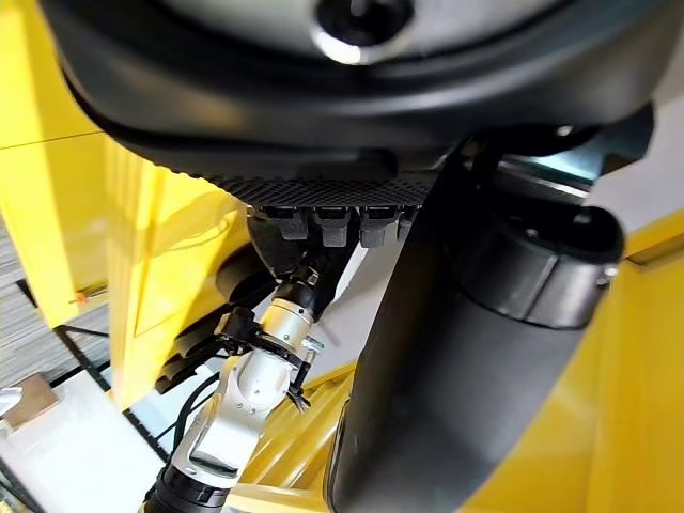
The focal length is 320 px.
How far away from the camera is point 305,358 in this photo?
32.4 cm

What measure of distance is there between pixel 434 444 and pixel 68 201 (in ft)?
3.06

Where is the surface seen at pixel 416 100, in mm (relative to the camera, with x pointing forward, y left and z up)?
(44, -8, 24)

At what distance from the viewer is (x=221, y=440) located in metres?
0.29

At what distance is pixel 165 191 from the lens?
0.27m

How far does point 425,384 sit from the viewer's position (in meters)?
0.06

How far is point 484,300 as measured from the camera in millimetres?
54

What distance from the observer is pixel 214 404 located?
0.29m

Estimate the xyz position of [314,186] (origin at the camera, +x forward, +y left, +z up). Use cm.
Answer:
(8.2, 1.1, 2.2)

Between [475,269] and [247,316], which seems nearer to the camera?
[475,269]

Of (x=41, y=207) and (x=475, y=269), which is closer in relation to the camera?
(x=475, y=269)

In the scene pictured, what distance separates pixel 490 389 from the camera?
61 mm

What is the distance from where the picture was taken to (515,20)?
1.47 inches

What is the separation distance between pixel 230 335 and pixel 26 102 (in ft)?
1.87

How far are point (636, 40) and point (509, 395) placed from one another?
0.186ft

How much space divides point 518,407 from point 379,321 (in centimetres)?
3.2

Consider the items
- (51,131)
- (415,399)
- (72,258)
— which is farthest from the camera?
(72,258)

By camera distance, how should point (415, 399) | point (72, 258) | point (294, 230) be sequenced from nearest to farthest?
point (415, 399)
point (294, 230)
point (72, 258)

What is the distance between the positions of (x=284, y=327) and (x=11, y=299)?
1.42 m

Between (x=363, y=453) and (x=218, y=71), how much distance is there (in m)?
0.08

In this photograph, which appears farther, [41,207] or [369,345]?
[41,207]

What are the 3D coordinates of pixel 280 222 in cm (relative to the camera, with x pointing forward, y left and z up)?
(13.3, 3.2, 2.1)

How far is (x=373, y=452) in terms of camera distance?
0.250ft
